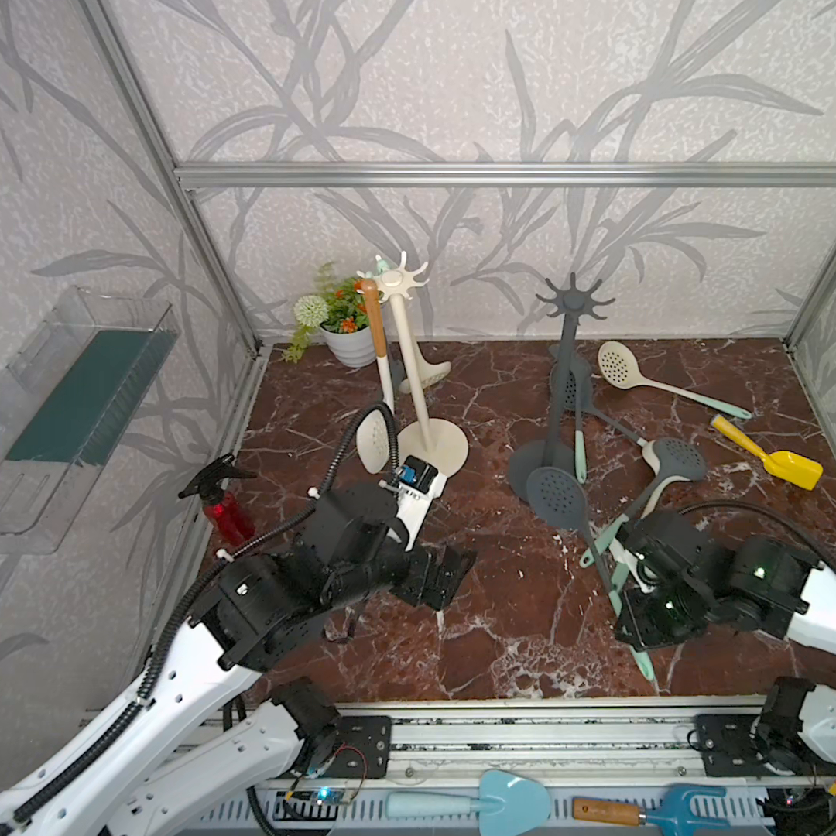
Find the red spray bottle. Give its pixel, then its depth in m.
(225, 516), 0.883 m
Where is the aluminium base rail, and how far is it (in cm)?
(554, 744), 76.4 cm
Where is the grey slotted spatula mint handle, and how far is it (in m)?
(575, 371), 1.114 m
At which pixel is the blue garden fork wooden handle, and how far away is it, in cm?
(680, 800), 69.8 cm
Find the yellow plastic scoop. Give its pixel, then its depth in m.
(790, 468), 1.013 m
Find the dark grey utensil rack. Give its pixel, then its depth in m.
(573, 300), 0.720 m
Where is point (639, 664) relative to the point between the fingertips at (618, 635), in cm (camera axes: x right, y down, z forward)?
1.7, 1.8, -4.1
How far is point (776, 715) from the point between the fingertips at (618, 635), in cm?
19.4
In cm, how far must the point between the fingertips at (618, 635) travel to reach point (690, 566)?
21.9
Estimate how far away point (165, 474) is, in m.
0.97
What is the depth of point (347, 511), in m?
0.49
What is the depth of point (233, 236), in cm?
106.8
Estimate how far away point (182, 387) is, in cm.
102.1
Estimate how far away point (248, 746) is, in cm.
58.8
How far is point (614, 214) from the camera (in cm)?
104.5
